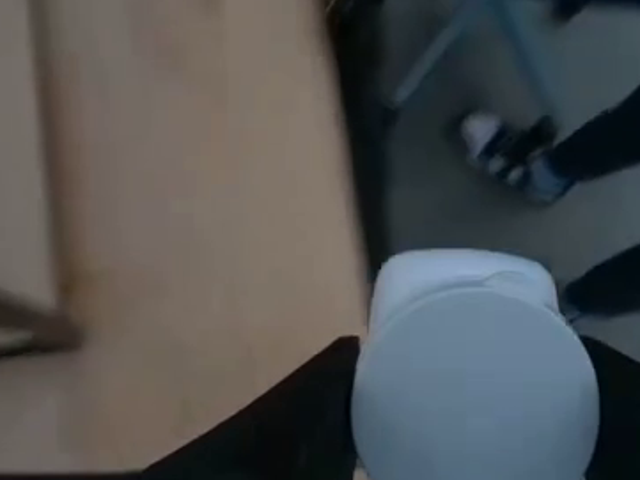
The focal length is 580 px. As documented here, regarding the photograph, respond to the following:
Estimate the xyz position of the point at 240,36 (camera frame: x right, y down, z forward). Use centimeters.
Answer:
(-4.3, -11.3, 33.6)

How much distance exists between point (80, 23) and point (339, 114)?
138 millimetres

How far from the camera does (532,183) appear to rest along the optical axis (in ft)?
4.071

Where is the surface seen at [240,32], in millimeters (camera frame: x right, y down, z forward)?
(-43, -115, 336)

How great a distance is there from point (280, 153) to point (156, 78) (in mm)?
73

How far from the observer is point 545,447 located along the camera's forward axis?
0.086m

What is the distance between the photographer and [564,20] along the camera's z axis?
134.3 cm

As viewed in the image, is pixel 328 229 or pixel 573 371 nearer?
pixel 573 371

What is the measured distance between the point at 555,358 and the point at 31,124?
242 millimetres

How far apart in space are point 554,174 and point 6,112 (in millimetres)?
1154

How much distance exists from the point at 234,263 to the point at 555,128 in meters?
1.178

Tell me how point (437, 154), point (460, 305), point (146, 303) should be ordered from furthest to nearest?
1. point (437, 154)
2. point (146, 303)
3. point (460, 305)

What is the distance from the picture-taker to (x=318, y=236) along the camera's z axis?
32.1 centimetres

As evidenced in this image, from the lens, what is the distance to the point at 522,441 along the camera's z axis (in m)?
0.087

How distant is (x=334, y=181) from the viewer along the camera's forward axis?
33.0 cm

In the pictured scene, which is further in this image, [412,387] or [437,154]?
[437,154]

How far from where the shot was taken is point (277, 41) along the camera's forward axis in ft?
1.117

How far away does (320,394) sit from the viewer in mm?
78

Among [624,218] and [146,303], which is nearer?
[146,303]

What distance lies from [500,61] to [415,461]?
4.539 feet

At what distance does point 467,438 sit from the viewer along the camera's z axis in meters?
0.088

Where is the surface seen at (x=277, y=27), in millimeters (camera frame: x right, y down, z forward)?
(-23, -121, 342)

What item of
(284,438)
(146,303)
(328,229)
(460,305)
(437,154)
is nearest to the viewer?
(284,438)
